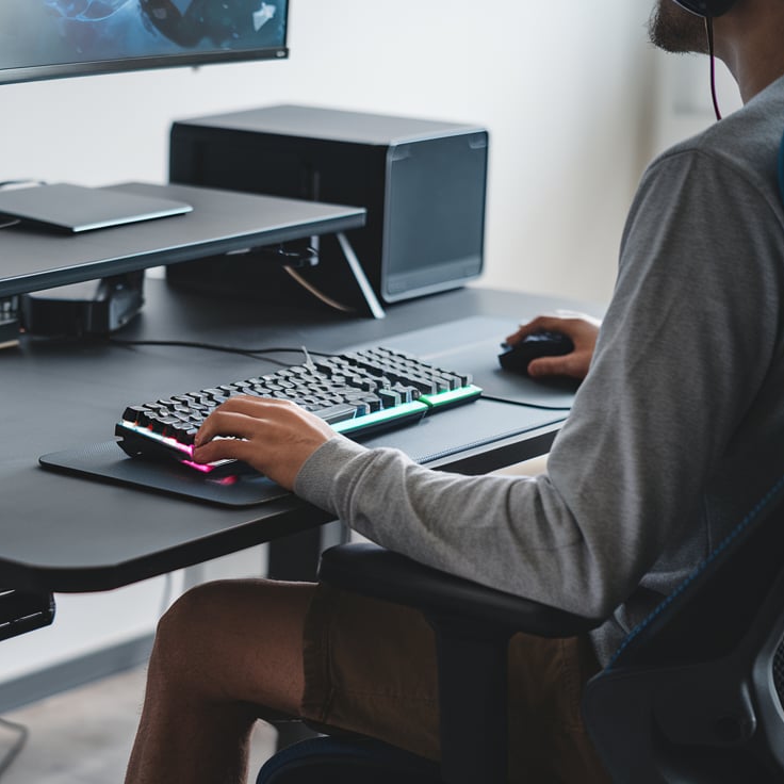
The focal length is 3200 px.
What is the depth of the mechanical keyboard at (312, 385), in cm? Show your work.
Endpoints: (131, 454), (444, 369)
Actual size ~ 34.1 cm
Size in pixels = sqrt((444 - 131)**2 + (454 - 369)**2) = 324 px
Distance from the camera = focal length * actual size / size in pixels = 3200 * 34.1 / 324 = 336.8 cm
